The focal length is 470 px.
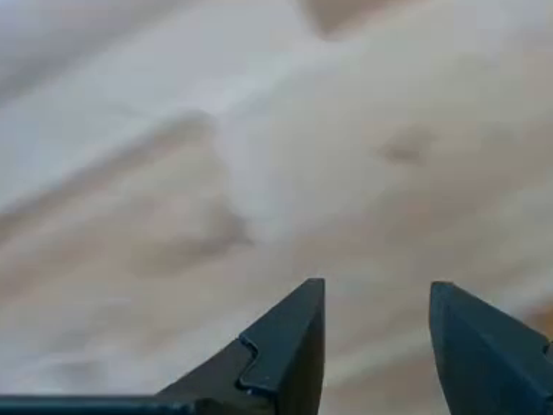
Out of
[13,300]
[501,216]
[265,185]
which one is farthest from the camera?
[13,300]

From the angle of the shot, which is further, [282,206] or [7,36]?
[7,36]

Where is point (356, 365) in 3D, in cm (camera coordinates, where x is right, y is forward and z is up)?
(2.1, 12.0, -4.2)

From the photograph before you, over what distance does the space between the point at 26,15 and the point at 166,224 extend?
0.270 feet

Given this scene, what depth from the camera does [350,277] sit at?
0.400ft

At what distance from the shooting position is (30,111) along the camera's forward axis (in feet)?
0.513

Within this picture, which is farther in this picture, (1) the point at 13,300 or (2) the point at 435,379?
(1) the point at 13,300

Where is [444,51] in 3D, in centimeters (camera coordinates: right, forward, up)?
(4.4, 11.9, 4.1)

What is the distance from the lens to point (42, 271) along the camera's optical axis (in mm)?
151

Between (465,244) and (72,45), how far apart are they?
0.131 meters

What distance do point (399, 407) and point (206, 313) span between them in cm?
5.8

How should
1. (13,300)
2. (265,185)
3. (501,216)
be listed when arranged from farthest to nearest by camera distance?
1. (13,300)
2. (265,185)
3. (501,216)

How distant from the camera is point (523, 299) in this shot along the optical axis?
108mm

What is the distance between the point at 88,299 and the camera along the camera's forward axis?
145 mm

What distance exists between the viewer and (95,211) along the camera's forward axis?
147 mm

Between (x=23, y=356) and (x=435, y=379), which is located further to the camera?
(x=23, y=356)

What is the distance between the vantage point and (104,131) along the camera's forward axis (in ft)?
0.486

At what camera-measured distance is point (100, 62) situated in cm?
15.0

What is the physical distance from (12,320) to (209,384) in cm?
11.7

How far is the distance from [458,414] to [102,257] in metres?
0.108

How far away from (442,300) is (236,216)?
63mm

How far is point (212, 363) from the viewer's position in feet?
0.220

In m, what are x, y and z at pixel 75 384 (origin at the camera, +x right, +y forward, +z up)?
(-0.059, 0.145, -0.052)
